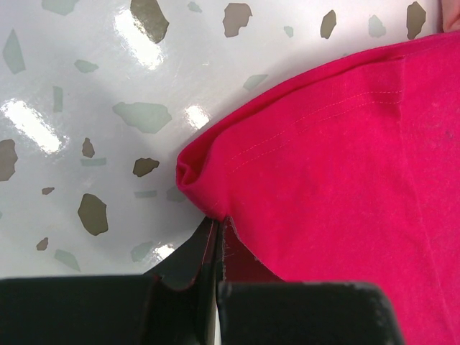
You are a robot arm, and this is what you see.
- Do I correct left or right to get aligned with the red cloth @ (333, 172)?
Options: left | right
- right
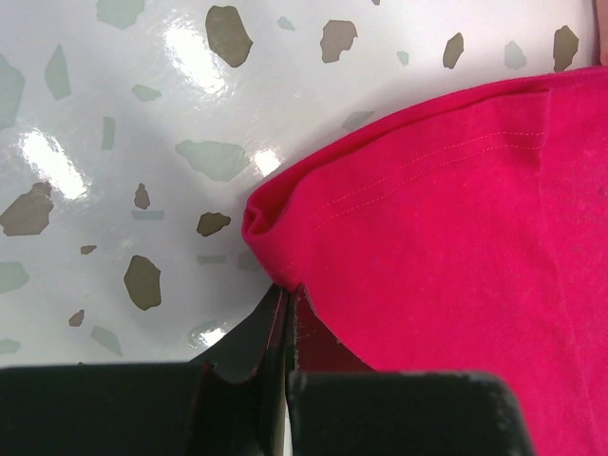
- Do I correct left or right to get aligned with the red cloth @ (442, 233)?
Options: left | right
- right
